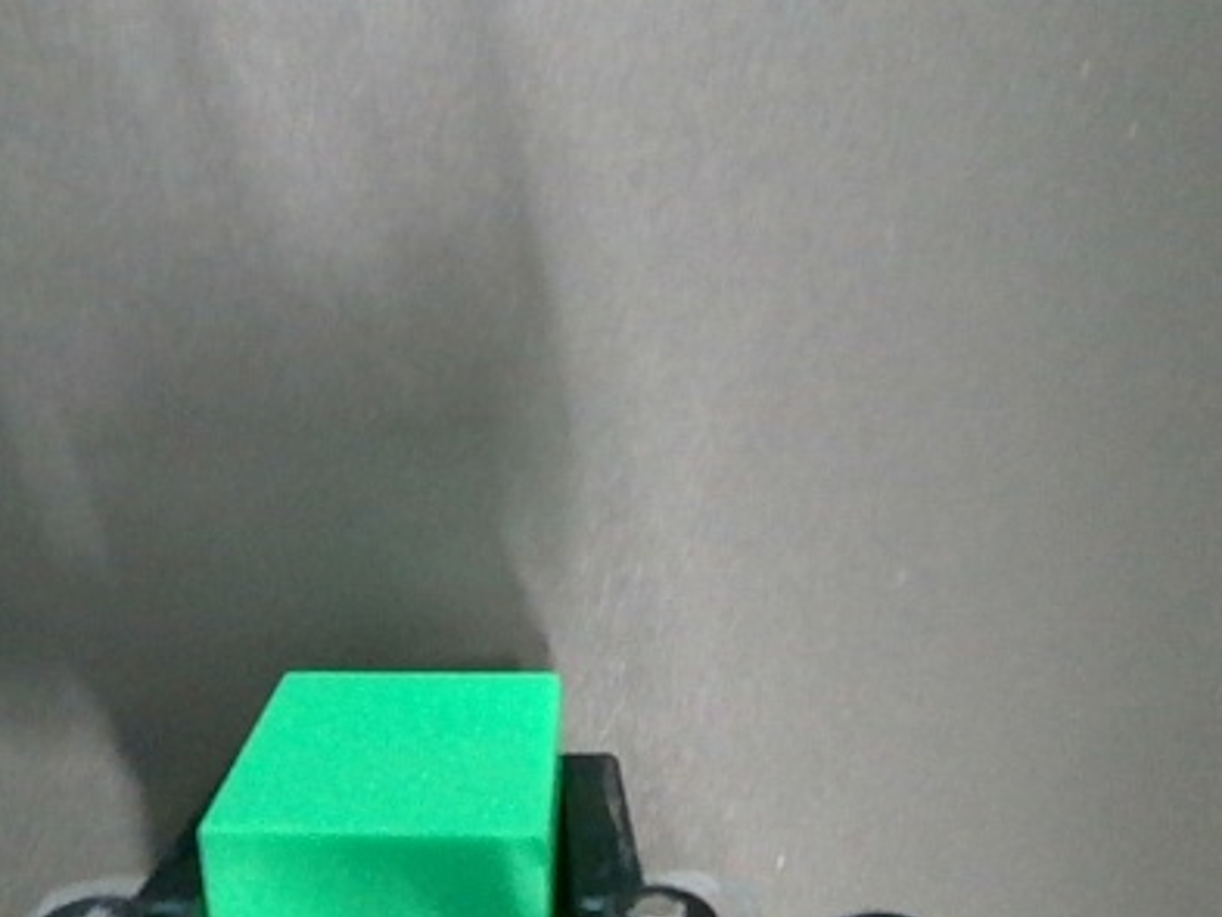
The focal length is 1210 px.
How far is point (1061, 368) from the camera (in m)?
0.171
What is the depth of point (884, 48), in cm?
15.5
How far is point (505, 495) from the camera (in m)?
0.162
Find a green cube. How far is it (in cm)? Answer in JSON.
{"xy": [380, 825], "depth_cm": 12.3}
